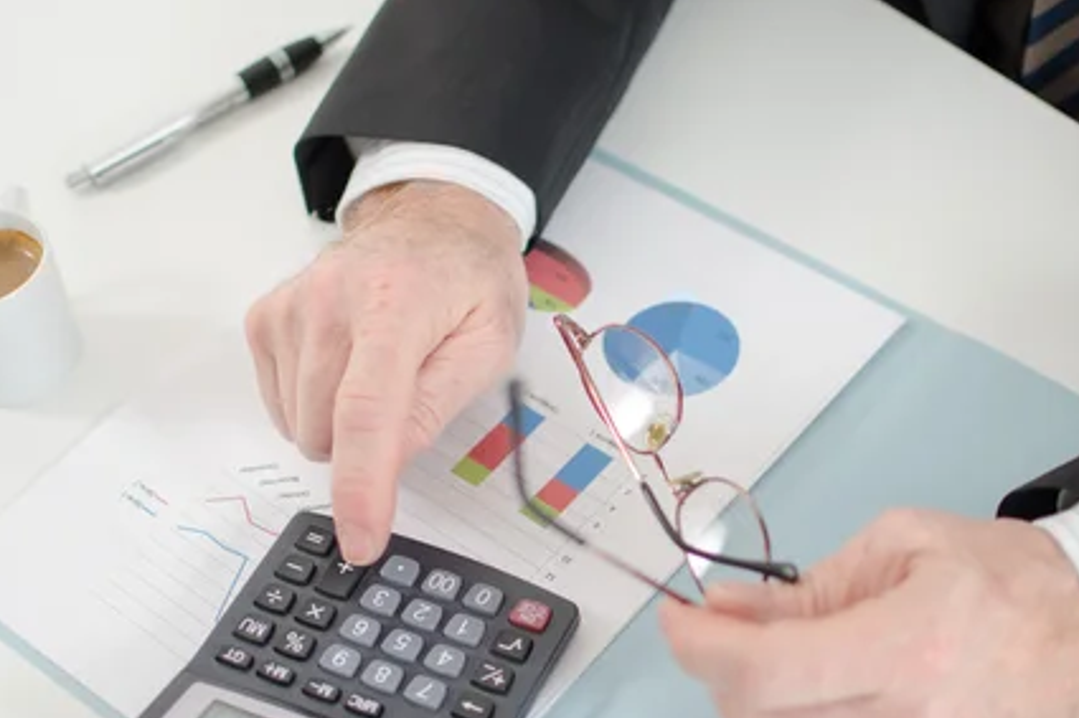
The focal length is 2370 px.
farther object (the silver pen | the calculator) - the silver pen
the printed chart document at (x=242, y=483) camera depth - 890 mm
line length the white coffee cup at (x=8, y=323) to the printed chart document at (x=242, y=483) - 106 mm
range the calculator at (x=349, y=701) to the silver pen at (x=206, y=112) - 319 mm
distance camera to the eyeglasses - 888 mm
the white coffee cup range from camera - 887 mm
